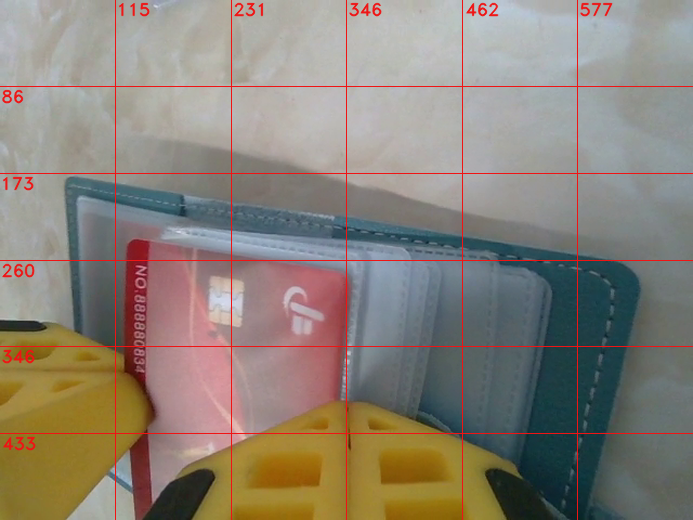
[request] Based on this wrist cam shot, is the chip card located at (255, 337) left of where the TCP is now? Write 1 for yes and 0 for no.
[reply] 1
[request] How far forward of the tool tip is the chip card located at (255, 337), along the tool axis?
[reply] Close to 0.9cm.
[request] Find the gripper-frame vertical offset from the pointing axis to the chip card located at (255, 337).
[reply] It's 1.7cm up.
